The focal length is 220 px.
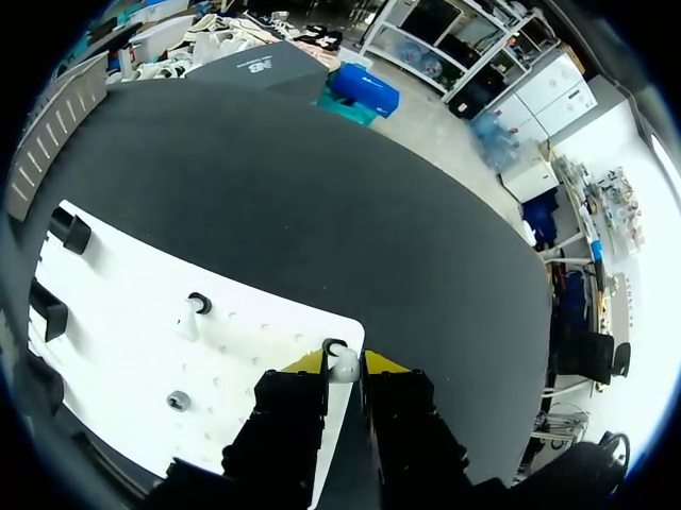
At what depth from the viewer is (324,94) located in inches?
32.94

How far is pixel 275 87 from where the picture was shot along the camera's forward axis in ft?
1.18

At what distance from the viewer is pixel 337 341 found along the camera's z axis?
120mm

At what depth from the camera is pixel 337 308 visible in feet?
0.47

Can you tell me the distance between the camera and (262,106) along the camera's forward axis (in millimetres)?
166

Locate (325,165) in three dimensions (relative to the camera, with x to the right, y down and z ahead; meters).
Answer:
(-0.016, -0.084, 0.171)

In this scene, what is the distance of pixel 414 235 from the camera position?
0.18 meters

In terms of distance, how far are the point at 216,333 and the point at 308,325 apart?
0.05 m

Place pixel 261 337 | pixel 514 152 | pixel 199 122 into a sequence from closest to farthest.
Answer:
pixel 261 337 < pixel 199 122 < pixel 514 152

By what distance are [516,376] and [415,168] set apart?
11.38 inches

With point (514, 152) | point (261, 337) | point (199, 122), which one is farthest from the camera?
point (514, 152)

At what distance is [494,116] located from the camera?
67.91 inches

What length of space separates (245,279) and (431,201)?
0.18 metres

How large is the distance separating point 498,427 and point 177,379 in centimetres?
32.7

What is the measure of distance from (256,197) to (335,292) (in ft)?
0.28

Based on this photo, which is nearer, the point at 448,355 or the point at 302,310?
the point at 302,310

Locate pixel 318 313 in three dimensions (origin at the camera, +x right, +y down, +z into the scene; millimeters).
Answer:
(-16, 28, 131)

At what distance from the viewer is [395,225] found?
180 mm

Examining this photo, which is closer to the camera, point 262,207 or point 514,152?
point 262,207

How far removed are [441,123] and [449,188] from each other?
2.23 m

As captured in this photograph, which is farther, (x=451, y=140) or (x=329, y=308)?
(x=451, y=140)

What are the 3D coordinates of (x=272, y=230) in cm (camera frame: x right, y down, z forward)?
(-4.8, -2.4, 14.2)

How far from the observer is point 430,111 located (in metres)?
1.79
